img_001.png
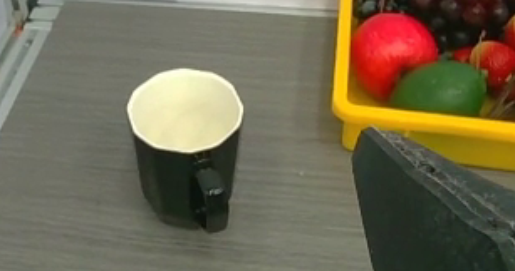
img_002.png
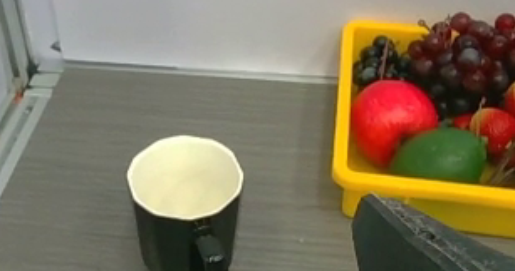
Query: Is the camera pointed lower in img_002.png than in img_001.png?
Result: no
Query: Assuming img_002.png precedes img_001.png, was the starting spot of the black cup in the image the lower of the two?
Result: yes
